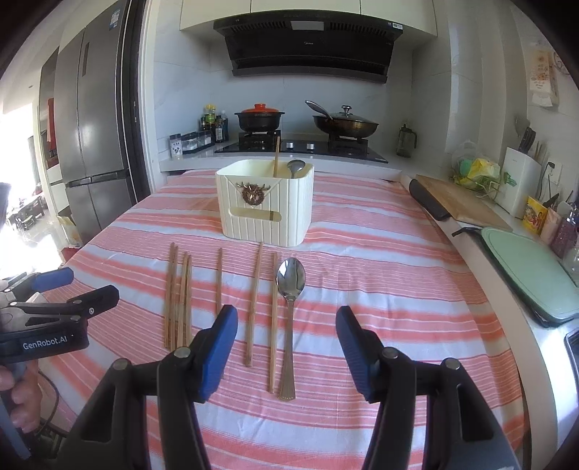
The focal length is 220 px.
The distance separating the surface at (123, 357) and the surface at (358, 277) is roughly 35 centimeters.
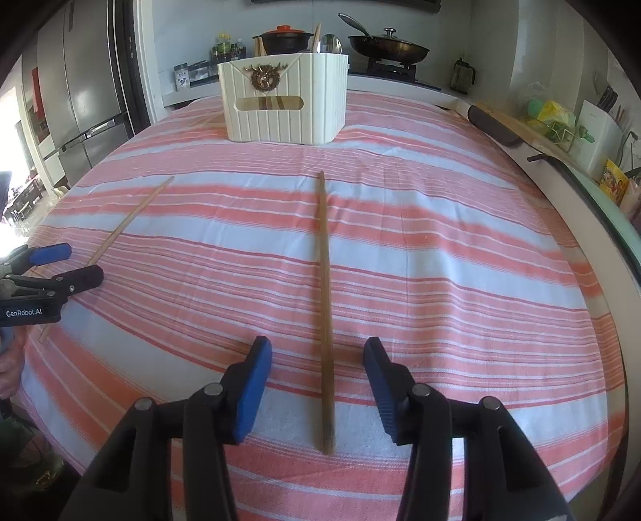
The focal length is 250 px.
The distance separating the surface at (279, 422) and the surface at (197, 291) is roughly 9 centimeters.
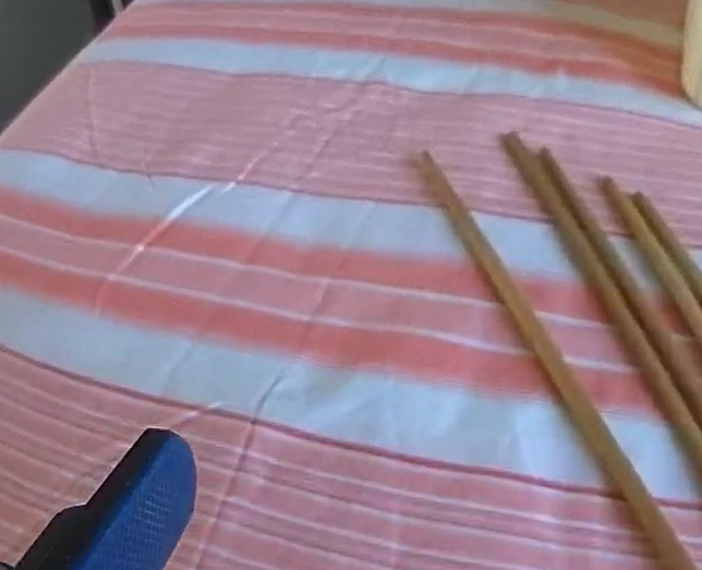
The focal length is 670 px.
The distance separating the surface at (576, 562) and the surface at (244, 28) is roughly 34 centimeters.
